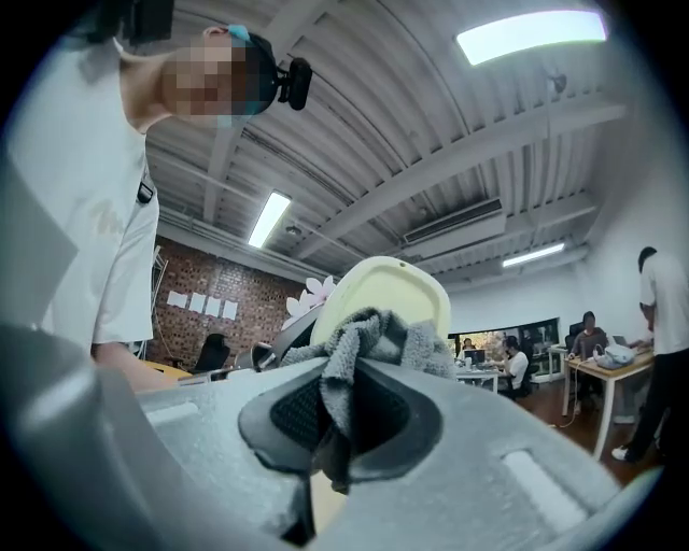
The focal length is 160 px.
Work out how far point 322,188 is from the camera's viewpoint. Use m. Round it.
The camera is 2.0 m from point 322,188.

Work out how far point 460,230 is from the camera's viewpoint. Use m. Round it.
The camera is 2.0 m from point 460,230.

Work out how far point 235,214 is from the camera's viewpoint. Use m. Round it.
The camera is 2.3 m from point 235,214.

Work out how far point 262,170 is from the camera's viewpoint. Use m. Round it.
The camera is 1.7 m from point 262,170.

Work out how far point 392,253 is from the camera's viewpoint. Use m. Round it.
The camera is 3.0 m from point 392,253.

